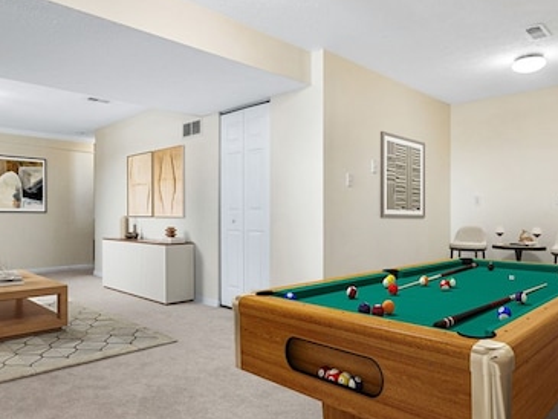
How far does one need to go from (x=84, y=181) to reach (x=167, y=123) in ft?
11.5

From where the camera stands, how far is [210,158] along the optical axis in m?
5.45

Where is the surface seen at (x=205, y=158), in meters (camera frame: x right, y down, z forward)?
(-0.91, -0.63, 5.52)

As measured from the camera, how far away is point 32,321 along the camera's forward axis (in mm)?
3828

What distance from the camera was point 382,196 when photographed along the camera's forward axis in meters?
4.84

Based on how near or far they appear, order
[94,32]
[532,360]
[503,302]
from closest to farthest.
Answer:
[532,360]
[503,302]
[94,32]

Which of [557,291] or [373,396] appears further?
[557,291]

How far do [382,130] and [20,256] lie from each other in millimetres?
6540

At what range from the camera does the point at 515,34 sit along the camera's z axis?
152 inches

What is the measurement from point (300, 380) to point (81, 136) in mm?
8132

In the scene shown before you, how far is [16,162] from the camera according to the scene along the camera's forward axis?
769 cm

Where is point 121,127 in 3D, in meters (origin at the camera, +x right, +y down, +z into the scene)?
(-2.54, -1.32, 7.15)

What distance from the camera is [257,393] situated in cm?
268

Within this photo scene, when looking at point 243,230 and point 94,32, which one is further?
point 243,230

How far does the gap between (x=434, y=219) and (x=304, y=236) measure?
7.62 ft

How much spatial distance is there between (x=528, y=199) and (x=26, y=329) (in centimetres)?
547

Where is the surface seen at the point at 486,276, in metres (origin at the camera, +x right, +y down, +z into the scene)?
(1.24, 0.40, 2.76)

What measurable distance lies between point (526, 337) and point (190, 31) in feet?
9.52

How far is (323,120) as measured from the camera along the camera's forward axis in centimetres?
413

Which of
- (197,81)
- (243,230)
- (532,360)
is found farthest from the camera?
(243,230)

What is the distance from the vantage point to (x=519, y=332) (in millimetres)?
1269

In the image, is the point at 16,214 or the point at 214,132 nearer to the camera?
the point at 214,132

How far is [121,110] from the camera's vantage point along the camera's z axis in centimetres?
645
